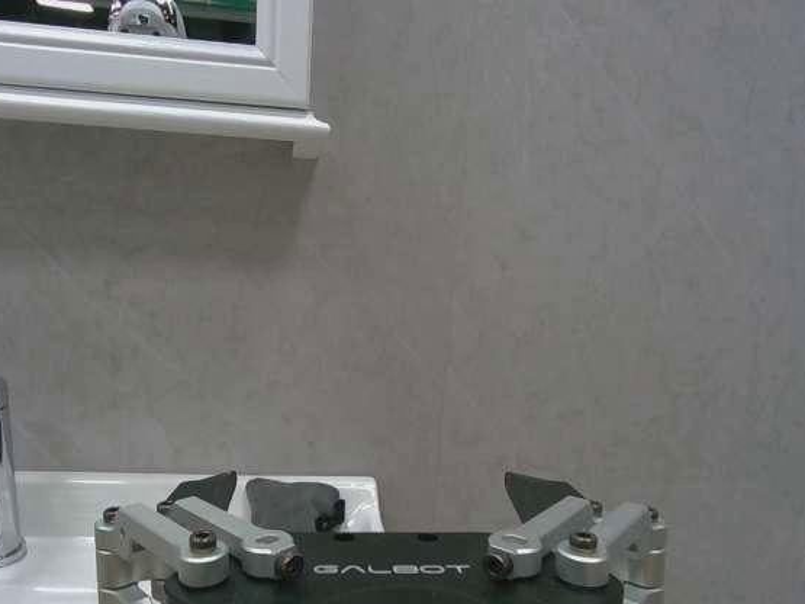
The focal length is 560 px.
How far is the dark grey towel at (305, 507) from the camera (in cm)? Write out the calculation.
Physical size ≈ 10.2 cm
Edges: (250, 503), (344, 510)
Size in pixels = √((344 - 250)² + (510 - 503)²) = 94 px
Distance = focal length × physical size / size in pixels = 560 × 10.2 / 94 = 60.8 cm
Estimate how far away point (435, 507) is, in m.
0.70
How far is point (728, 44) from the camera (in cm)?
63.6
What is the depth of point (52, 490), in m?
0.62
